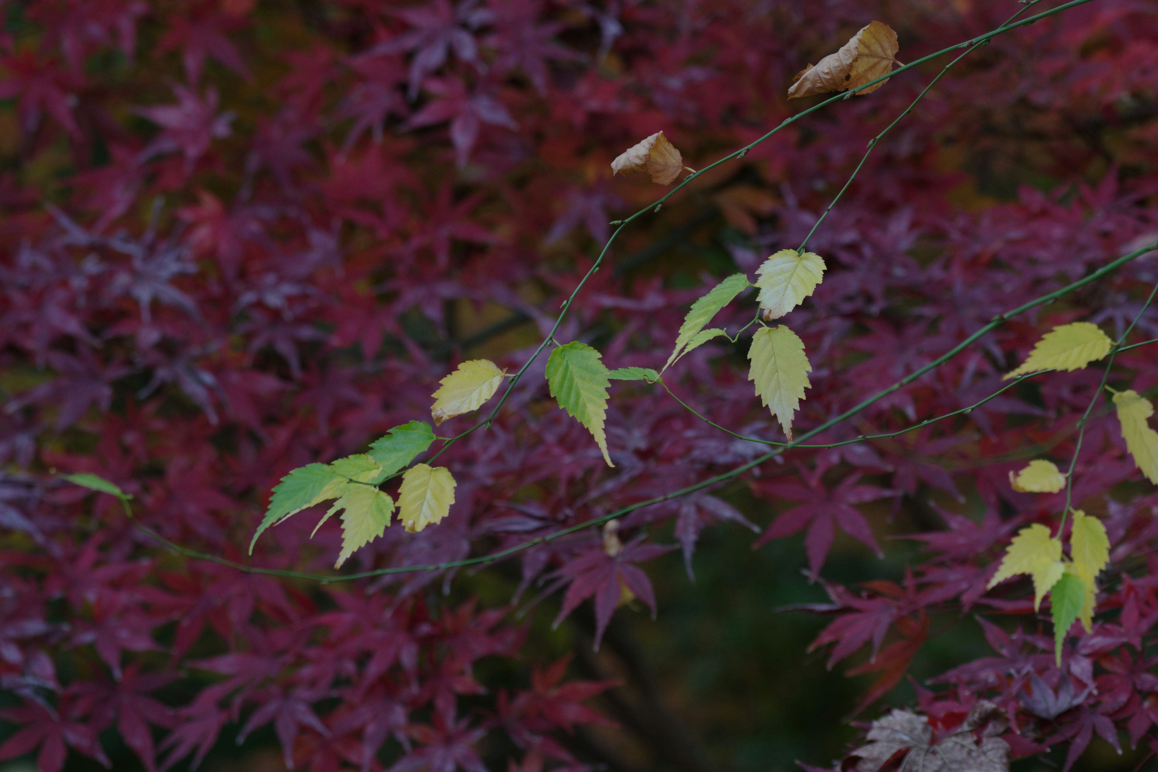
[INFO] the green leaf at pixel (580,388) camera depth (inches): 17
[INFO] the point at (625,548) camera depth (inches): 23
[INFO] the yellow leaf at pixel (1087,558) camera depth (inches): 17
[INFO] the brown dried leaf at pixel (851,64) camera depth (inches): 17
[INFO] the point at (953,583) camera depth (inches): 22
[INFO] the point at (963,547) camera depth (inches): 23
